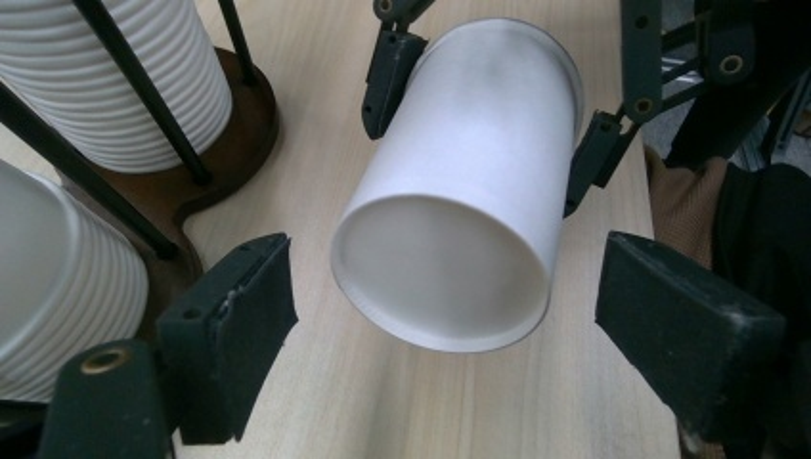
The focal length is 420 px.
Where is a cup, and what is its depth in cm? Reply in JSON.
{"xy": [442, 255], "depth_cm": 9.8}
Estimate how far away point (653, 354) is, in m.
0.076
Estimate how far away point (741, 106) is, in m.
0.352
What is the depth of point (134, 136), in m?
0.170
